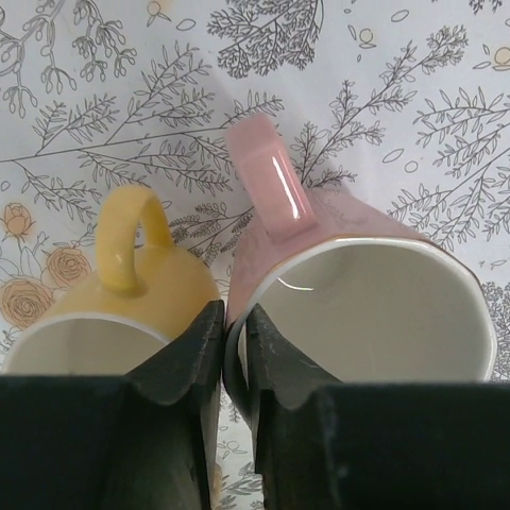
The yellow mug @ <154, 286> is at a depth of 16.3 cm.
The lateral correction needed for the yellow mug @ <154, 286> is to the left.
